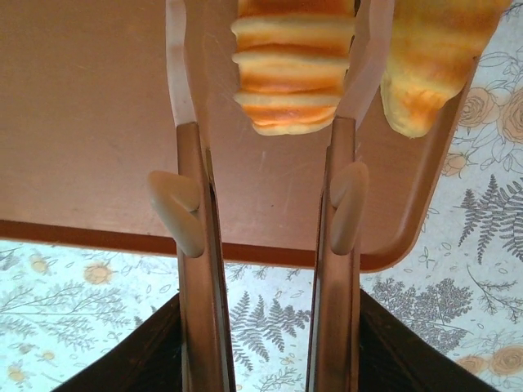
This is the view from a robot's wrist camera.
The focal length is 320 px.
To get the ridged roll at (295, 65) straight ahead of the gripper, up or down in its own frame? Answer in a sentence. Go up.
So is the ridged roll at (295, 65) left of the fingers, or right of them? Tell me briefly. Should be right.
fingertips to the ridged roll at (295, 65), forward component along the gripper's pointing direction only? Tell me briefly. 0.101 meters.
